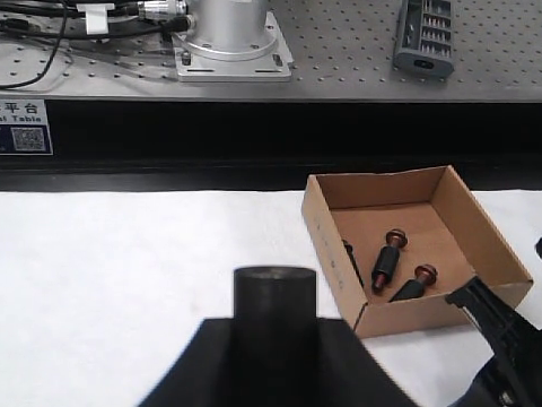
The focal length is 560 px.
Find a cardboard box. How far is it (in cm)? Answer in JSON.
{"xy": [429, 204], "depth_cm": 57.1}
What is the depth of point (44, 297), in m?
0.441
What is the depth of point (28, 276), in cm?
45.4
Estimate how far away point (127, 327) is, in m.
0.431
